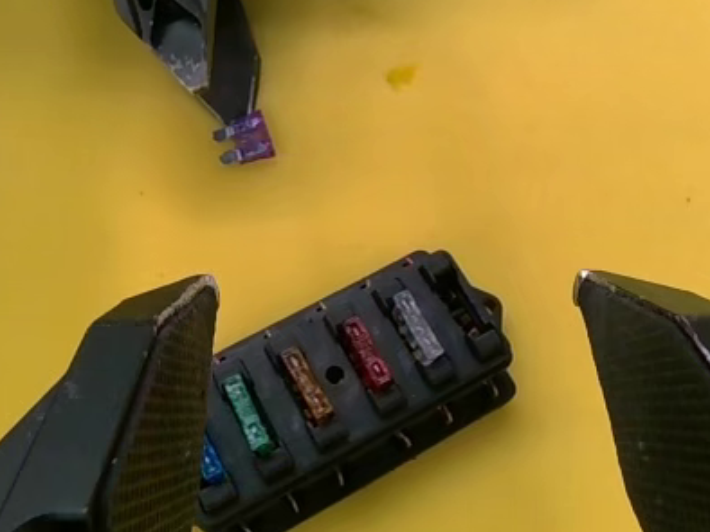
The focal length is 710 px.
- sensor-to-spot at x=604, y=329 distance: 3.9 in
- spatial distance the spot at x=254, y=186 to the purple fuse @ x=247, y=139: 0.6 in
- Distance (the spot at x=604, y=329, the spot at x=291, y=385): 4.0 in
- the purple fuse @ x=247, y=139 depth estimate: 8.9 in
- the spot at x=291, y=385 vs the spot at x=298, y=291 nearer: the spot at x=291, y=385
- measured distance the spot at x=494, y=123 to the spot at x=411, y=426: 4.3 in
